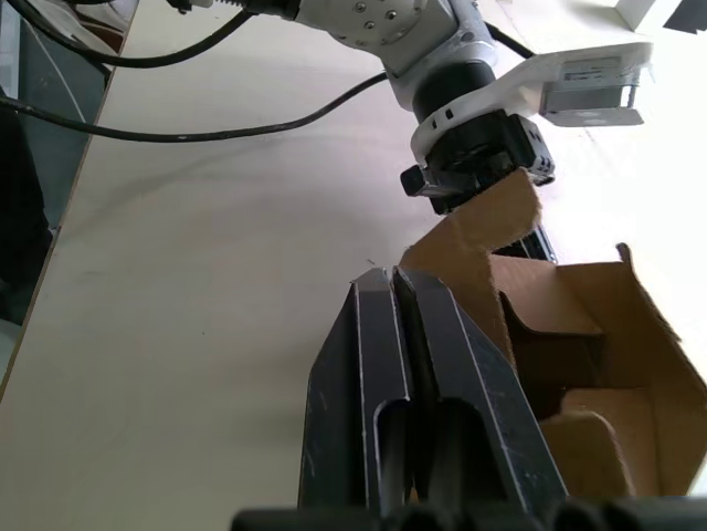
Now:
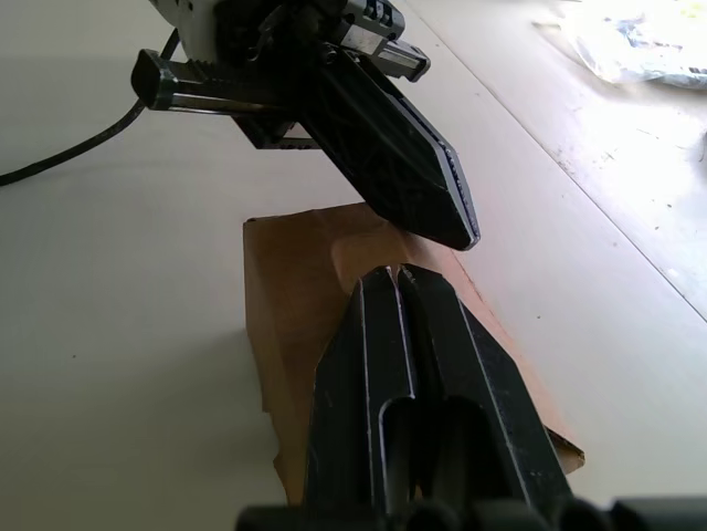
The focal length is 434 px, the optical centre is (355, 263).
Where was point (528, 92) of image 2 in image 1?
[629, 142]
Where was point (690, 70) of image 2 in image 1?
out of view
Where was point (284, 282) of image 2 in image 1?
hidden
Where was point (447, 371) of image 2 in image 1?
on the gripper
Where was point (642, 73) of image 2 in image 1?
out of view
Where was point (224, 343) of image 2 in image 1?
hidden
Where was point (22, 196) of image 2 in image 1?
[171, 190]
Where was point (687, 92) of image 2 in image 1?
out of view
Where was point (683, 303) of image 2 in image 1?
out of view
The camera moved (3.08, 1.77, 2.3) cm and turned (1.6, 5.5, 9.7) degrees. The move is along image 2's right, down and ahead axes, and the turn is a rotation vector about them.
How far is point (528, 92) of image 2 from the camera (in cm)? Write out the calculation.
Match in image 1: (629, 142)
Lens distortion: small
Without the rotation = (629, 142) rotated by (-1.6, -5.5, -9.7) degrees = (551, 122)
Parallax in y = 122 − 92 = 30 px
Pixels from centre = 122 − 263 = -141 px
Depth = (focal length × move down − pixels from centre × move ahead) ÷ parallax = (434 × 1.77 − (-141) × 2.3) ÷ 30 = (768.18 − (-324.3)) ÷ 30 = 1092.48 ÷ 30 = 36.4 cm
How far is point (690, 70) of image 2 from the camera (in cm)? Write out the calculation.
Match in image 1: out of view, so can't triangulate
Depth ≈ 41.4 cm
